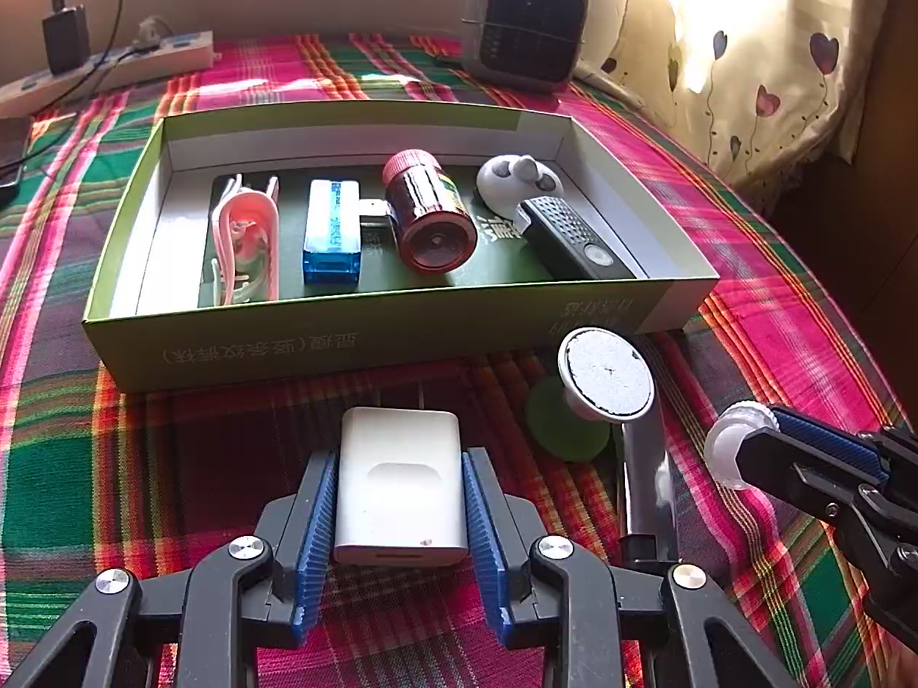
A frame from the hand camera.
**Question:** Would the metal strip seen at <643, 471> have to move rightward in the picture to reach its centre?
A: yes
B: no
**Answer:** B

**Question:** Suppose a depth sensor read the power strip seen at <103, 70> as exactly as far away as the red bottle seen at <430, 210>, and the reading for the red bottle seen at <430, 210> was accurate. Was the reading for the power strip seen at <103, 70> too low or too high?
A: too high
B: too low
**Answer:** B

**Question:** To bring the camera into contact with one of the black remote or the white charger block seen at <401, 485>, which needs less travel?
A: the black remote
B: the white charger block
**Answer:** B

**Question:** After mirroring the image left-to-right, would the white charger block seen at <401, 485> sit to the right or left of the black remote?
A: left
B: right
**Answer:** B

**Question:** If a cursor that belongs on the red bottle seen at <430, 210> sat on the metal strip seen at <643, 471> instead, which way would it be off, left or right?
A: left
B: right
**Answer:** B

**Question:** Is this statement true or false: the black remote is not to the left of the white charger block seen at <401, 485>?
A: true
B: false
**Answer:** A

